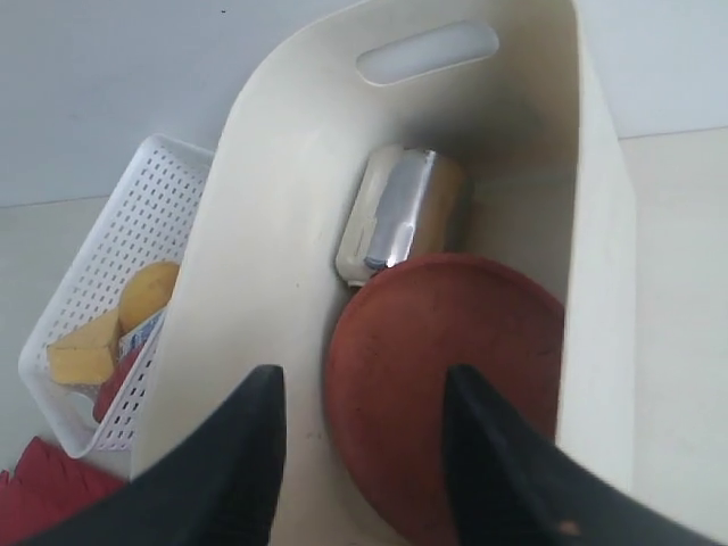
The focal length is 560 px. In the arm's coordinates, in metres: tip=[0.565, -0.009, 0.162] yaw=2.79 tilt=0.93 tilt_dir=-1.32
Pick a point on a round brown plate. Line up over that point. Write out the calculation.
Round brown plate: at (412, 362)
Spot straight below the gripper: (604, 444)
Error right in the picture ~ -0.078 m
Error up in the picture ~ 0.039 m
Picture right, in the arm's axes = (cos(yaw), sin(yaw)) = (cos(2.79), sin(2.79)) = (-0.939, 0.344)
Picture up, in the arm's axes = (-sin(yaw), cos(yaw)) = (-0.344, -0.939)
Move = error right * picture right + error up * picture up = -0.078 * (-0.939, 0.344) + 0.039 * (-0.344, -0.939) = (0.060, -0.063) m
Target = tip + move = (0.565, -0.009) + (0.060, -0.063) = (0.625, -0.072) m
Length of the move = sqrt(0.060**2 + (-0.063)**2) = 0.087 m
Already lined up (within 0.02 m)? 0.087 >= 0.02, so no
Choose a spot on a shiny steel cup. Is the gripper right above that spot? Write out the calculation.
Shiny steel cup: at (399, 217)
Spot straight below the gripper: (604, 444)
Error right in the picture ~ -0.075 m
Error up in the picture ~ 0.115 m
Picture right, in the arm's axes = (cos(yaw), sin(yaw)) = (cos(2.79), sin(2.79)) = (-0.939, 0.344)
Picture up, in the arm's axes = (-sin(yaw), cos(yaw)) = (-0.344, -0.939)
Move = error right * picture right + error up * picture up = -0.075 * (-0.939, 0.344) + 0.115 * (-0.344, -0.939) = (0.031, -0.134) m
Target = tip + move = (0.565, -0.009) + (0.031, -0.134) = (0.596, -0.143) m
Length of the move = sqrt(0.031**2 + (-0.134)**2) = 0.138 m
Lined up (within 0.02 m)? 0.138 >= 0.02, so no
